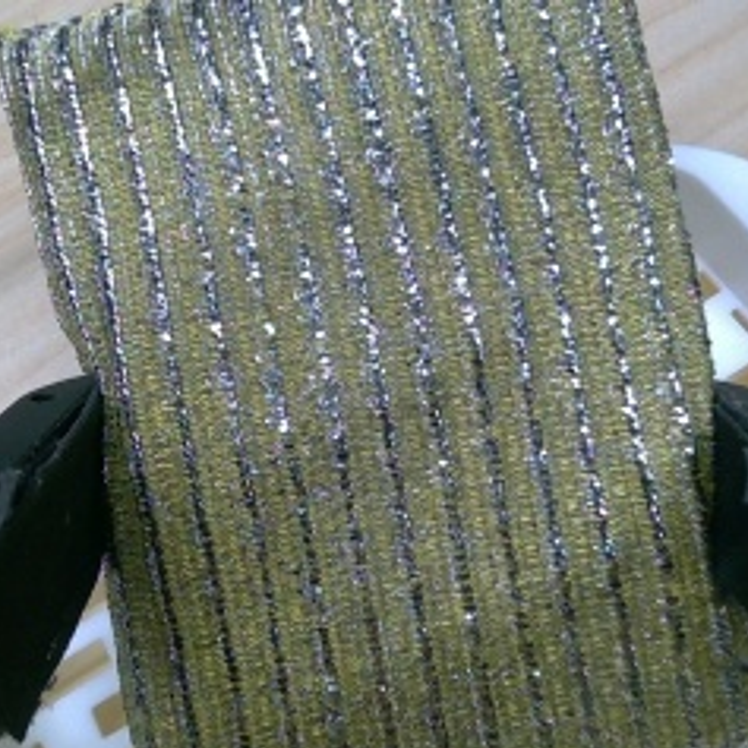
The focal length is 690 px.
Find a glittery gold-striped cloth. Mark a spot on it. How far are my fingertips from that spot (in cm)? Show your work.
Where the fingertips would meet: at (399, 424), depth ≈ 11.4 cm
Glittery gold-striped cloth: at (351, 184), depth ≈ 8.9 cm
Ahead = object depth - fingertip depth = 8.9 - 11.4 = -2.5 cm
Right of the fingertips ≈ -0.8 cm
Down from the fingertips ≈ -3.3 cm
Straight-line distance = √(ahead² + right² + down²) = √((-2.5)² + (-0.8)² + (-3.3)²) = 4.2 cm
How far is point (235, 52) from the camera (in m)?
0.09
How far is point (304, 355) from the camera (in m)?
0.09
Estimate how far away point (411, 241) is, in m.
0.09
